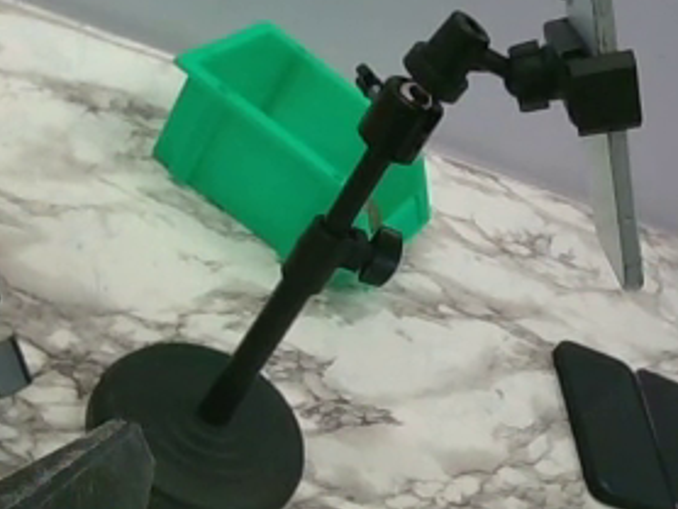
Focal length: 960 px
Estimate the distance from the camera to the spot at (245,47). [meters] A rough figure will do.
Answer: Around 0.68 metres
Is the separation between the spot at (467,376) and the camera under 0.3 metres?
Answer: No
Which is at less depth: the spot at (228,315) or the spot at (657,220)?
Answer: The spot at (228,315)
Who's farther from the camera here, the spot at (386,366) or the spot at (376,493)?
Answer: The spot at (386,366)
